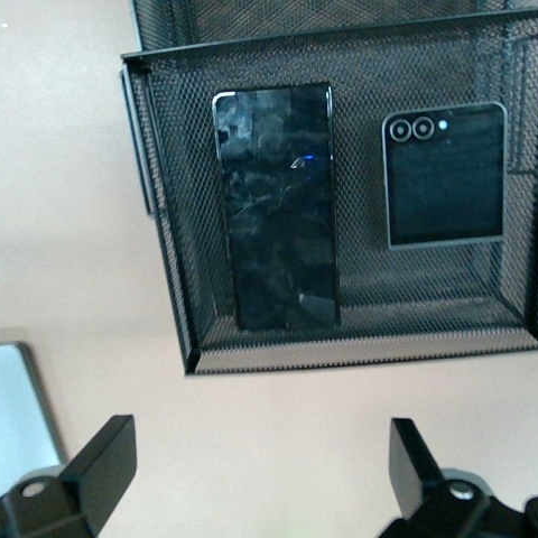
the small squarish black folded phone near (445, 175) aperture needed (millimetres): 70
